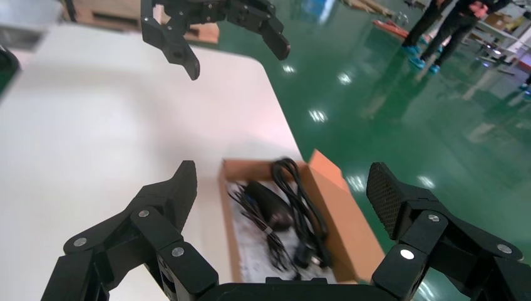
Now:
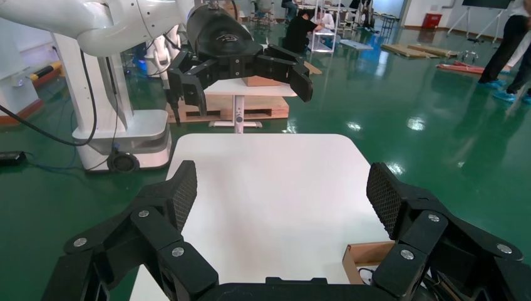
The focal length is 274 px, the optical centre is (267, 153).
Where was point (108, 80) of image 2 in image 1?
out of view
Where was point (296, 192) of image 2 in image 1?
[188, 107]
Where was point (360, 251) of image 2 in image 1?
[236, 167]
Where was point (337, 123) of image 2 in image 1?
[268, 59]
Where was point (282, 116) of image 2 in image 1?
[211, 40]
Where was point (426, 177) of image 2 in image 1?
[338, 124]
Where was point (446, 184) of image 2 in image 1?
[353, 132]
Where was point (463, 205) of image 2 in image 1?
[362, 152]
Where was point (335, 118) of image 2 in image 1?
[267, 54]
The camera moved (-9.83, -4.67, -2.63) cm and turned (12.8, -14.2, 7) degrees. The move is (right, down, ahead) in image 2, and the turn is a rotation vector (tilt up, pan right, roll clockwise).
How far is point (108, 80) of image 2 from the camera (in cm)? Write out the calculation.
Match in image 1: out of view, so can't triangulate
Depth by eye ≈ 153.1 cm
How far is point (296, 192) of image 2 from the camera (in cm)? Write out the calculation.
Match in image 1: (188, 107)
Lens distortion: small
Corrected for the turn = (188, 107) rotated by (-12.8, 14.2, -7) degrees = (257, 175)
Parallax in x = 257 - 296 = -39 px
Pixels from centre = 257 - 267 = -10 px
Depth = (focal length · move right - pixels from centre · move ahead) / parallax = (274 · (-9.83) - (-10) · (-2.63)) / (-39) = (-2693.42 - 26.3) / (-39) = -2719.72 / (-39) = 69.7 cm
